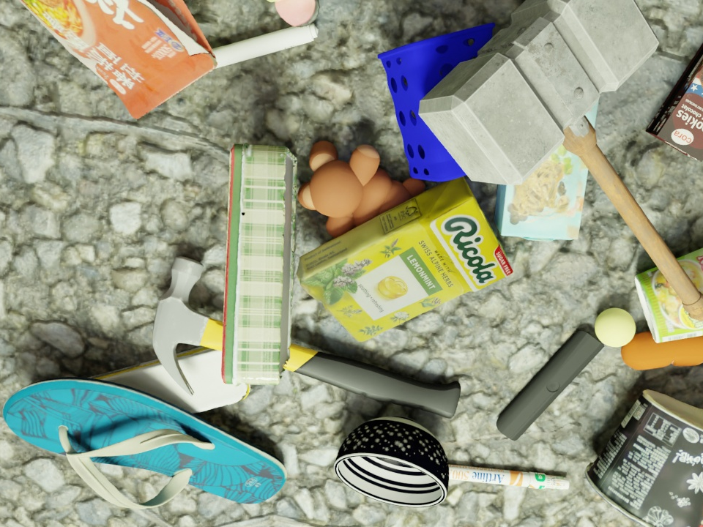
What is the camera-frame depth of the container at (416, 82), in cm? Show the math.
Opposite edges: (440, 35), (440, 182)
True size across the view: about 12.8 cm
Size in pixels = 182 - 35 = 147 px
Focal length: about 670 px
Distance from the camera = focal length * true size / size in pixels = 670 * 12.8 / 147 = 58.3 cm
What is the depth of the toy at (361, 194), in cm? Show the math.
Opposite edges: (299, 188), (425, 188)
True size across the view: about 12.0 cm
Size in pixels = 425 - 299 = 126 px
Distance from the camera = focal length * true size / size in pixels = 670 * 12.0 / 126 = 63.8 cm
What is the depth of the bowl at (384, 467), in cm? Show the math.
Opposite edges: (333, 465), (449, 465)
True size across the view: about 12.3 cm
Size in pixels = 449 - 333 = 116 px
Distance from the camera = focal length * true size / size in pixels = 670 * 12.3 / 116 = 71.0 cm
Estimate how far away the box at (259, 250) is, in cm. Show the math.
Opposite edges: (265, 146), (254, 384)
True size across the view: about 21.4 cm
Size in pixels = sqrt((265 - 254)^2 + (384 - 146)^2) = 238 px
Distance from the camera = focal length * true size / size in pixels = 670 * 21.4 / 238 = 60.2 cm
